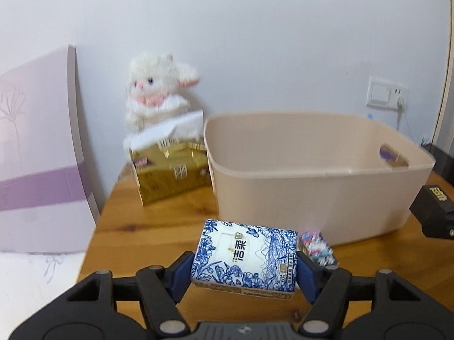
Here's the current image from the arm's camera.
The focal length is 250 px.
**Which sits closer to the camera, the beige plastic bin or the white plush toy, in this frame?**
beige plastic bin

**What distance separates the blue-and-white floral tissue pack at (244,255) from the camera? (in centimeters)**
14.0

**camera to the gold tissue pack at (170,170) distance pls
(in centimeters)**
36.6

**Tell me which of the wooden table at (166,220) and the small colourful patterned packet is more distant from the lens.**
wooden table

